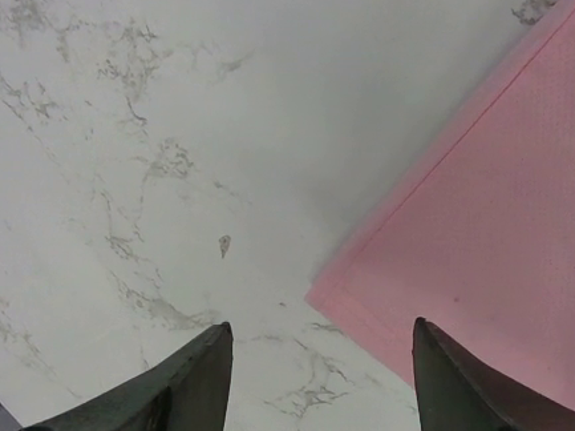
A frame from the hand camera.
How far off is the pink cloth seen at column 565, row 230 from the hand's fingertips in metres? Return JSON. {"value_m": 0.08}
